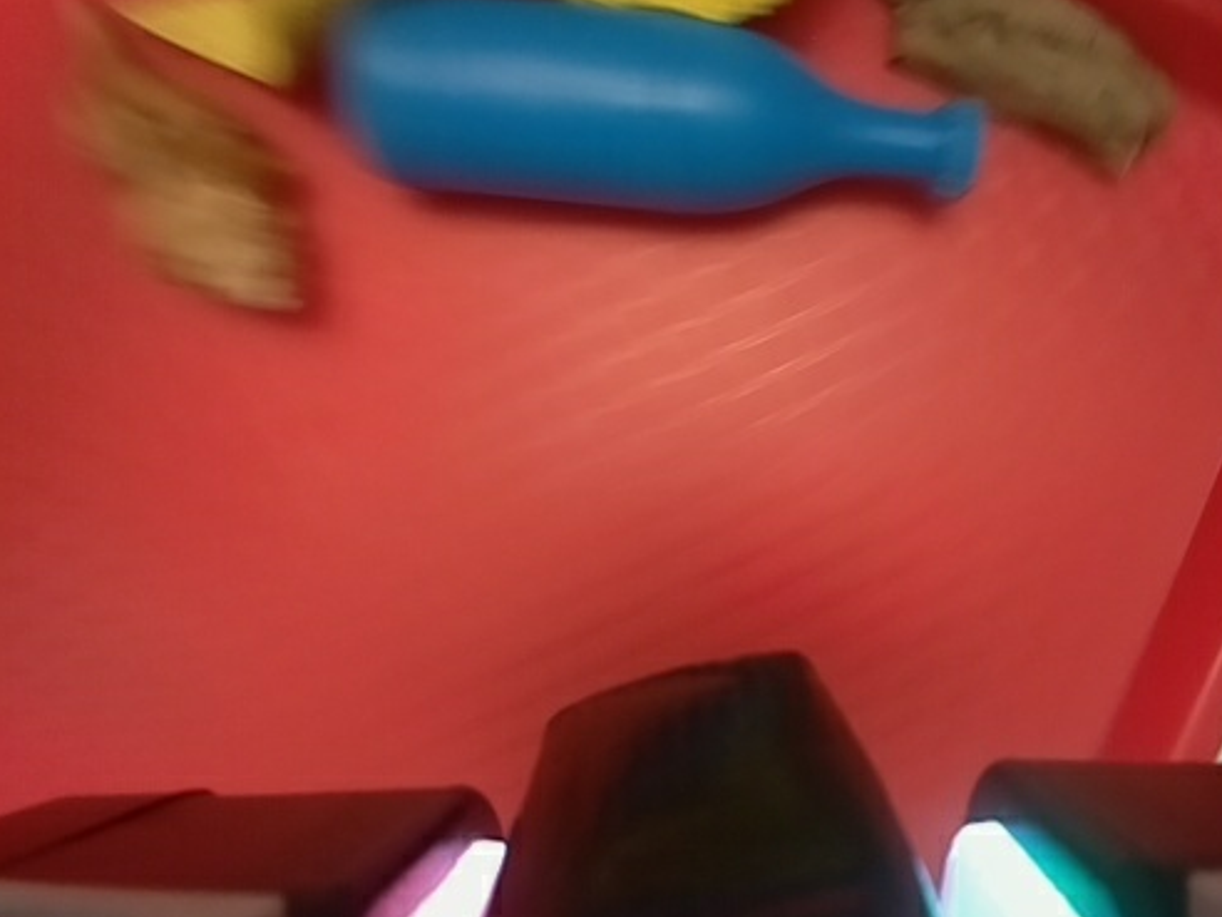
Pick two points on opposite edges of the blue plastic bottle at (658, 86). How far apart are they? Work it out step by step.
Real size ≈ 3.2 cm
Opposite edges: (647, 206), (665, 15)
Size in the image = √((665 − 647)² + (206 − 15)²) = 192 px
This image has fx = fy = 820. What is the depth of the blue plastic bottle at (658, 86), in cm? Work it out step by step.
Distance from the camera = focal length × real size ÷ size in the image = 820 × 3.2 ÷ 192 = 13.7 cm
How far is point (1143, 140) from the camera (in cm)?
16.2
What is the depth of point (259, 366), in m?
0.169
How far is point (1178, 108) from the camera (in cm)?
16.4
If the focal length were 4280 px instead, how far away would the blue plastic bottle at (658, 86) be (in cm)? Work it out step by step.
Distance from the camera = focal length × real size ÷ size in the image = 4280 × 3.2 ÷ 192 = 71.3 cm
